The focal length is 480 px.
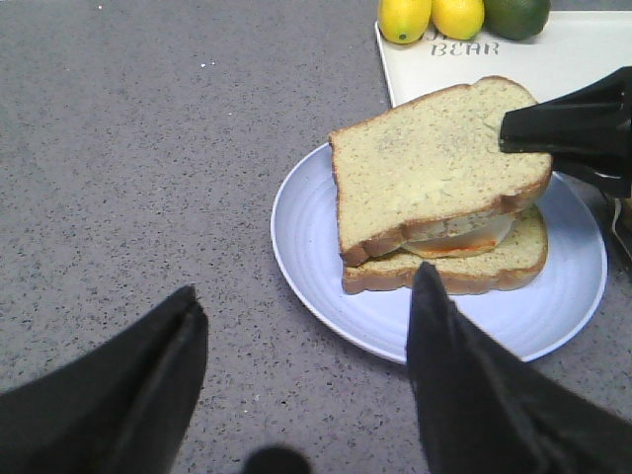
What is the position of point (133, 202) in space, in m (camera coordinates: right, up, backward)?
(-0.151, 0.010, -0.401)

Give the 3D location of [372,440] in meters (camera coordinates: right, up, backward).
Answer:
(0.031, -0.125, -0.270)

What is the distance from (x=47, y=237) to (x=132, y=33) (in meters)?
0.34

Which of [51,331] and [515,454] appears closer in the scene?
[515,454]

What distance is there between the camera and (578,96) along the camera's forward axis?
0.942 ft

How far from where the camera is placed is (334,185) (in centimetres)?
39.9

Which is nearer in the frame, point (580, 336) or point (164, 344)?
point (164, 344)

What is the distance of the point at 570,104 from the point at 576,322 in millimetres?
130

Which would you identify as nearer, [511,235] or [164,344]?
[164,344]

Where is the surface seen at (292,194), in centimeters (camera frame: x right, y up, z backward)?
(-1.9, 1.6, -37.4)

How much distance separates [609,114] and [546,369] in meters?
0.16

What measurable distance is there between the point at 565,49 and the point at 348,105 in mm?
276

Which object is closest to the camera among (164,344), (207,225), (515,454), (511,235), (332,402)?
(515,454)

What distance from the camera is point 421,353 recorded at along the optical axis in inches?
4.33

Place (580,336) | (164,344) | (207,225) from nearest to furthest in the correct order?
(164,344)
(580,336)
(207,225)

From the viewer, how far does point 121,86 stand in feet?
1.72

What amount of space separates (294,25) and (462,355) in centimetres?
60.2

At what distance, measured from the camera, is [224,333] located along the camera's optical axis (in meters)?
0.32

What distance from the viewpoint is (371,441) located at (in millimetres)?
270

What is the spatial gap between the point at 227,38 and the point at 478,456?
597 millimetres

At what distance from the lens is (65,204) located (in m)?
0.40

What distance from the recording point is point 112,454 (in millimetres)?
72

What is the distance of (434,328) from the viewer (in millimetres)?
103
